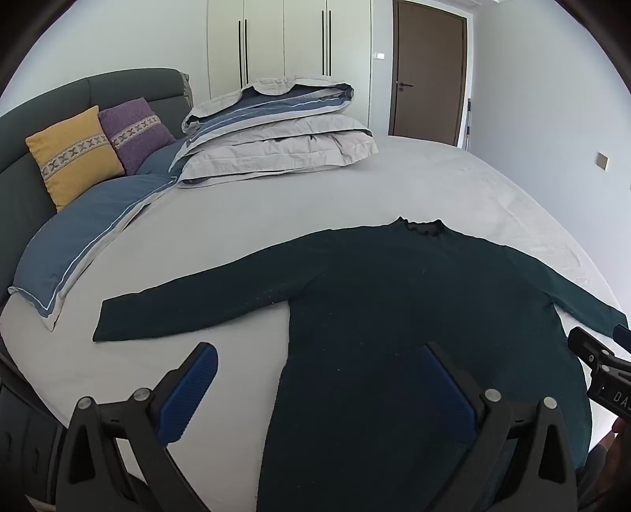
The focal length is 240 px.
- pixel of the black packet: no black packet in this image
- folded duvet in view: yes
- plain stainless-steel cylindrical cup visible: no
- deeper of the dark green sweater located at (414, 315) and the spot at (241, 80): spot at (241, 80)
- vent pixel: not in this picture
